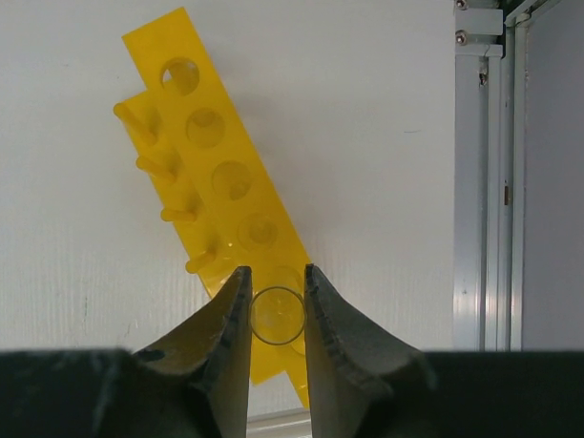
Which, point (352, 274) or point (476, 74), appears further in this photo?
point (476, 74)

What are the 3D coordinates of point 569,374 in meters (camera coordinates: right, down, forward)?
(0.022, 0.013, 0.033)

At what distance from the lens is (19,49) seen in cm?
30.7

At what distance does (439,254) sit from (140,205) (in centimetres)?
23.3

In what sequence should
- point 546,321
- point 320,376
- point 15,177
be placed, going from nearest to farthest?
point 320,376
point 15,177
point 546,321

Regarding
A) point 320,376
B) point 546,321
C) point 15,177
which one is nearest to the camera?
point 320,376

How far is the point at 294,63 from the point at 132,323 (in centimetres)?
23.5

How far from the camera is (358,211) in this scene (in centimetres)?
32.0

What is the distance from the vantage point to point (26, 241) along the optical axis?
0.997 feet

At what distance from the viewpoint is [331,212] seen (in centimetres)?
31.9

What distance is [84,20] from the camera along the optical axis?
0.311m

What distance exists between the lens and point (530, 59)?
0.362 m

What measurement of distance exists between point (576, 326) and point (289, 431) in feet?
0.750

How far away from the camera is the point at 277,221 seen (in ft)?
0.691

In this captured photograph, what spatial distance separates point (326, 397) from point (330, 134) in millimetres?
256

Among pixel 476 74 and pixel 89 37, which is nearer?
pixel 89 37

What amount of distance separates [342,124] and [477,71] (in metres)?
0.131

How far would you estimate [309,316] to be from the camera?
0.126 m

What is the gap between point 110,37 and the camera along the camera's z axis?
312mm

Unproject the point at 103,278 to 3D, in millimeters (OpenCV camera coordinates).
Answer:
(-143, 45, 307)

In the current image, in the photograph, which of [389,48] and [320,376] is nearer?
[320,376]

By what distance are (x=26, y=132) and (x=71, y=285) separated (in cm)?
12.1

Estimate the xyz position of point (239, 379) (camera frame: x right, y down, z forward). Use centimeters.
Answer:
(-1.4, 4.1, 10.5)
